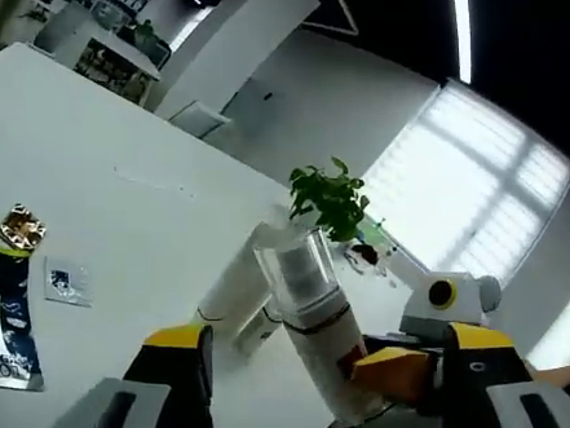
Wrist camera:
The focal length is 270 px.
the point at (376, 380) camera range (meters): 0.11
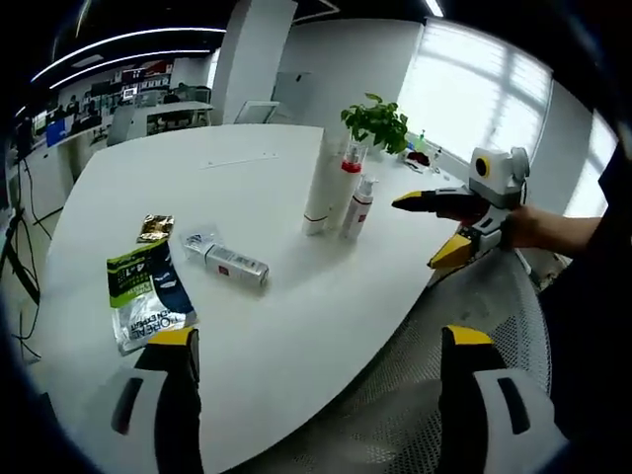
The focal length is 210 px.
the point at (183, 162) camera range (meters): 0.50
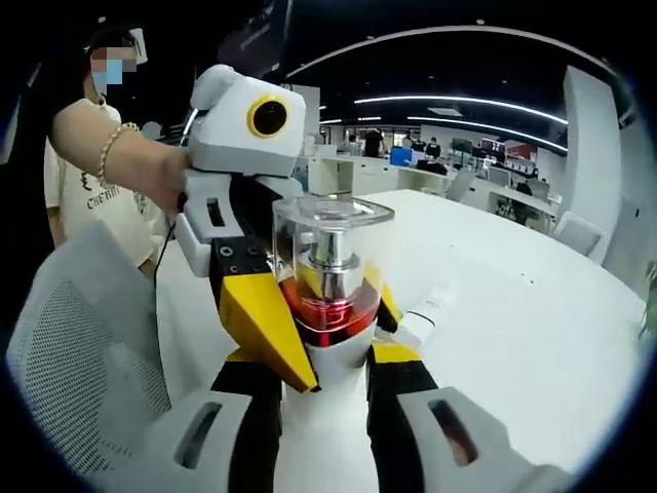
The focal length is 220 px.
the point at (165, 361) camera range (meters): 0.18
